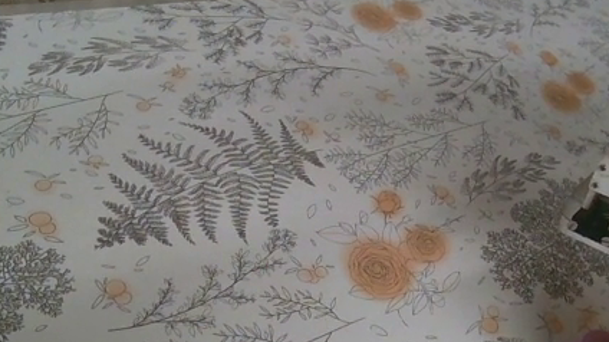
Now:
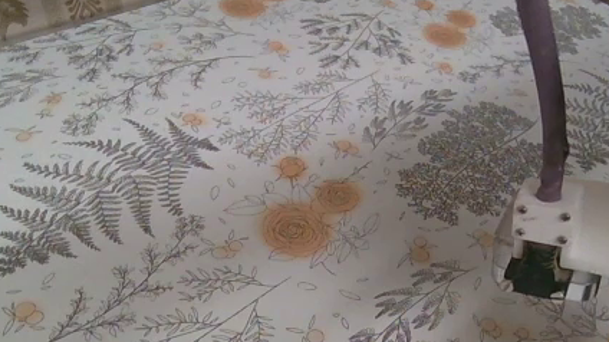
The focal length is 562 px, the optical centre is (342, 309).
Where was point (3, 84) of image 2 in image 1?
[134, 45]
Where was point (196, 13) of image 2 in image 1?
[328, 13]
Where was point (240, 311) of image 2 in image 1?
[313, 340]
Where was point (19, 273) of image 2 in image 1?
[116, 249]
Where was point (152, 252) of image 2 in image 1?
[243, 258]
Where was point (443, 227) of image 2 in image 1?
[517, 302]
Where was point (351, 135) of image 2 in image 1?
[450, 183]
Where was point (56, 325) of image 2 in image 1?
[142, 311]
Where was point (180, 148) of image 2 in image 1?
[287, 156]
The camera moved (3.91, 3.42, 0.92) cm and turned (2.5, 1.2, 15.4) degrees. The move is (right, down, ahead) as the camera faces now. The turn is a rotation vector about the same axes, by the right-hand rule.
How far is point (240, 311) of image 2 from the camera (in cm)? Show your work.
In image 1: (313, 340)
Lens distortion: small
Corrected for the turn = (313, 340) rotated by (-2.5, -1.2, -15.4) degrees = (314, 373)
Parallax in x = 314 - 240 = 74 px
Pixels from centre = 314 - 342 = -28 px
Depth = (focal length * move right - pixels from centre * move ahead) / parallax = (562 * 3.91 - (-28) * 0.92) / 74 = (2197.42 - (-25.76)) / 74 = 2223.18 / 74 = 30.0 cm
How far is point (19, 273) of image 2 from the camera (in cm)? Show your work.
In image 1: (116, 249)
Lens distortion: small
Corrected for the turn = (116, 249) rotated by (-2.5, -1.2, -15.4) degrees = (98, 337)
Parallax in x = 98 - 19 = 79 px
Pixels from centre = 98 - 342 = -244 px
Depth = (focal length * move right - pixels from centre * move ahead) / parallax = (562 * 3.91 - (-244) * 0.92) / 79 = (2197.42 - (-224.48)) / 79 = 2421.9 / 79 = 30.7 cm
